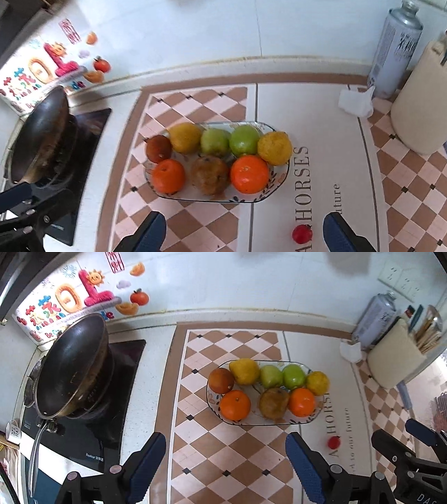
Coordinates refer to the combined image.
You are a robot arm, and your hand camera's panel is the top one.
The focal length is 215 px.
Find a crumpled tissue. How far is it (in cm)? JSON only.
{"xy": [356, 101], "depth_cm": 41.9}
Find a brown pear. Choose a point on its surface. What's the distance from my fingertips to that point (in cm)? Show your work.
Where the fingertips would meet: at (245, 214), depth ≈ 12.9 cm
Brown pear: at (209, 175), depth ≈ 32.8 cm
Forward = object depth − fingertip depth = 32.8 − 12.9 = 19.9 cm
Right of the fingertips ≈ -5.3 cm
Down from the fingertips ≈ -0.5 cm
Distance = √(forward² + right² + down²) = √(19.9² + (-5.3)² + (-0.5)²) = 20.6 cm
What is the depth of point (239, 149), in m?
0.362
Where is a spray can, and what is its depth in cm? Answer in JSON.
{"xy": [396, 49], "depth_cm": 30.6}
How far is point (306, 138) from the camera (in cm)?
40.9
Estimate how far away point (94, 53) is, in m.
0.431
